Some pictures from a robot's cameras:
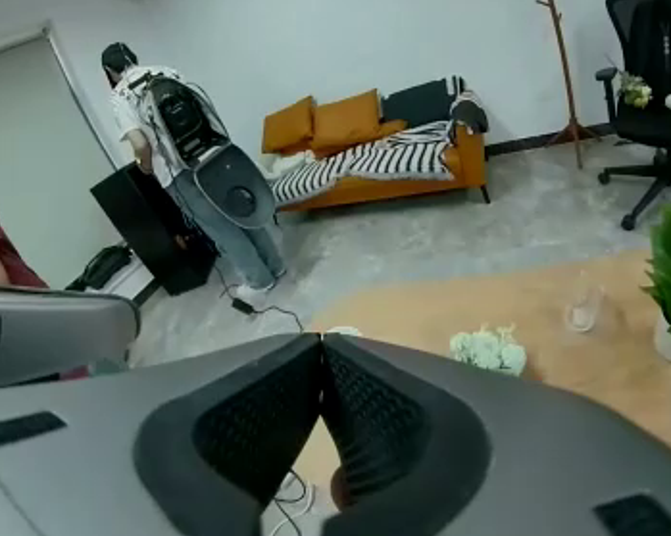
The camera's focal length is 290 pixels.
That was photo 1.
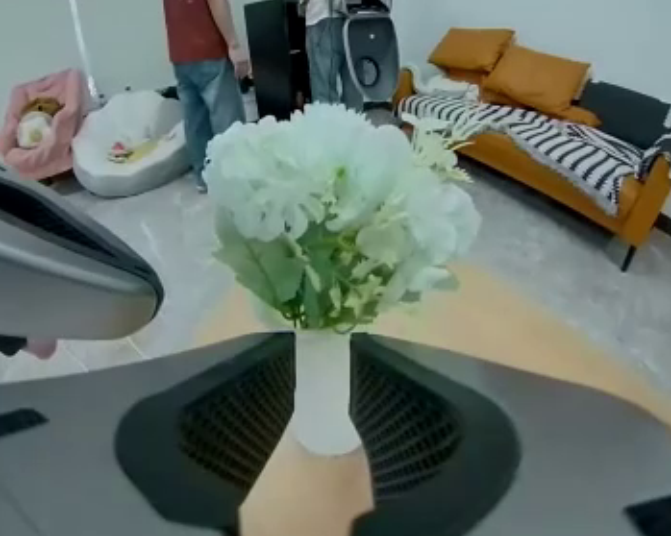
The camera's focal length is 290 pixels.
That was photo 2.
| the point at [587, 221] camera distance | 1.23 m |
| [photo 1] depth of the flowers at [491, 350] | 0.47 m |
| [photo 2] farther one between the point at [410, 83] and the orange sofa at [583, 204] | the point at [410, 83] |
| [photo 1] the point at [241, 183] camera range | 1.44 m |
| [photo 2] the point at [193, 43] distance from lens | 1.00 m |
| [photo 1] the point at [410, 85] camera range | 1.74 m |
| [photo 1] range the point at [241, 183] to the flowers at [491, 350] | 1.36 m |
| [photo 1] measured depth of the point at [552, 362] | 0.48 m |
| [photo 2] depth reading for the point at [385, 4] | 1.12 m |
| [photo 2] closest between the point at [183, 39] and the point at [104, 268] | the point at [104, 268] |
